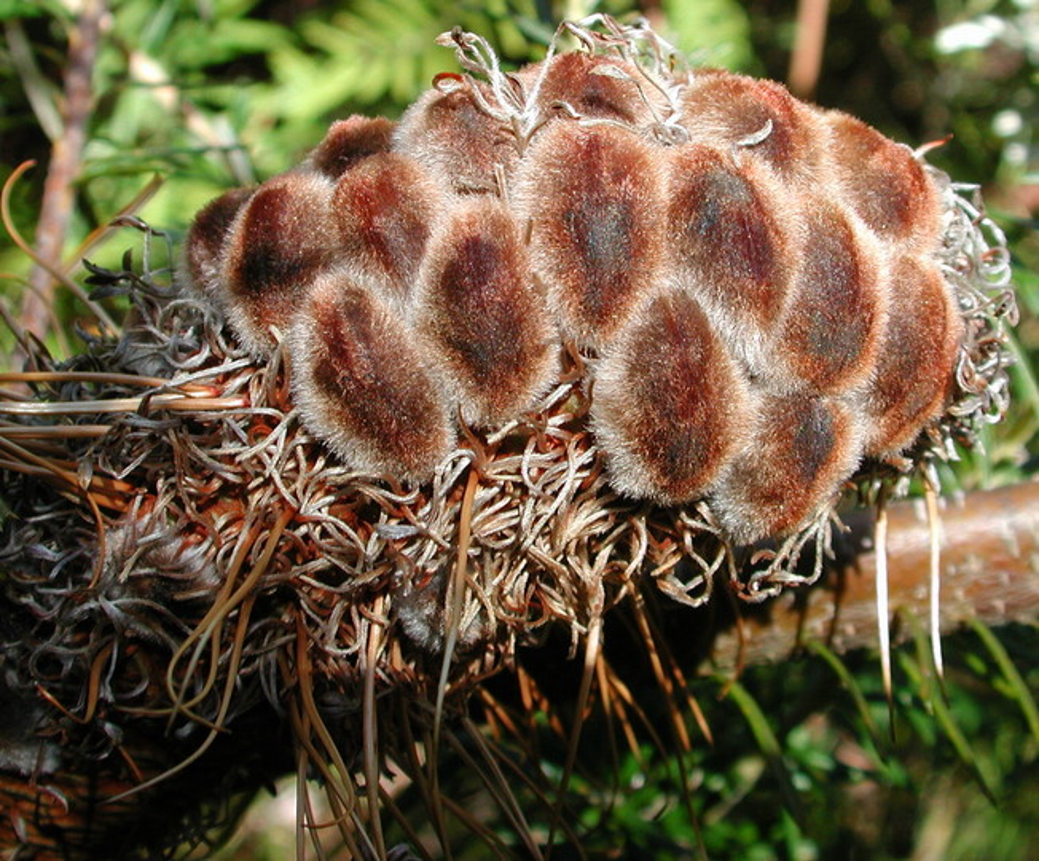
teleop here, will the banksia seed cone at pixel [619, 278] fit between the pads at 3 cm open? True or false? false
Give me the width of the hairy seed pod at pixel [488, 314], please. I need it in cm. 1.5 cm
How much distance separates the camera from the hairy seed pod at pixel [488, 314]? I need it in cm. 18.9 cm
Which of the two, the hairy seed pod at pixel [488, 314] or the banksia seed cone at pixel [619, 278], is bigger when measured along its longest axis? the banksia seed cone
